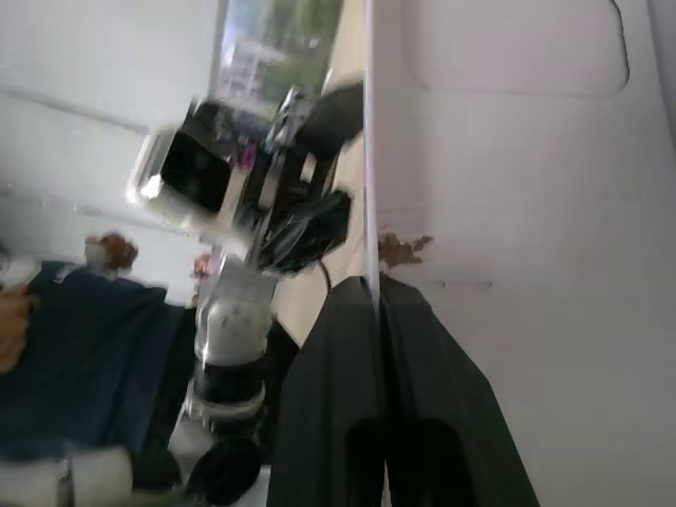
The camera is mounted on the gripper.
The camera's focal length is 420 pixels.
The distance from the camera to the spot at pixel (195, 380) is 33 centimetres.
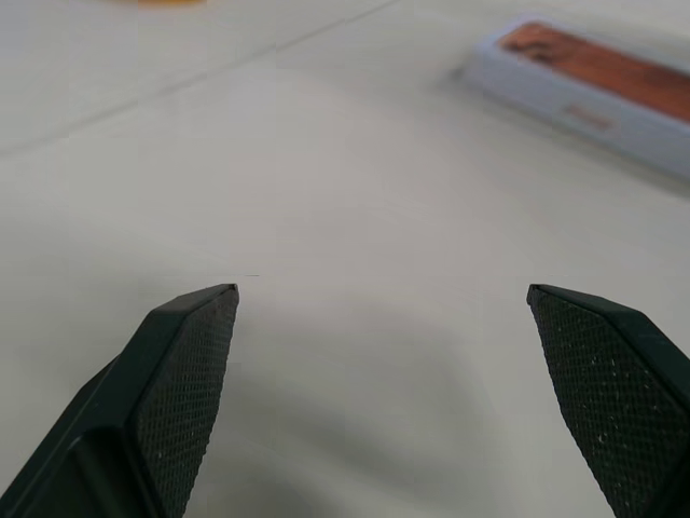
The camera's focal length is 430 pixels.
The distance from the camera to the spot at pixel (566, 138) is 27 centimetres.
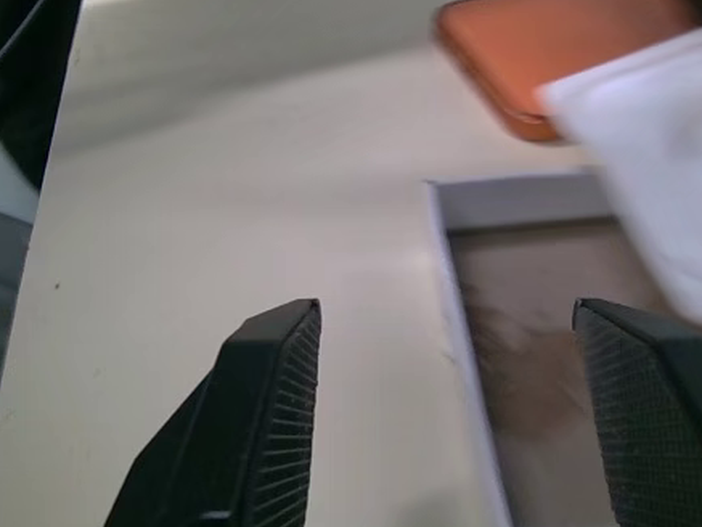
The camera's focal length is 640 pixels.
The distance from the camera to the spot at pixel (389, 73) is 24 centimetres.
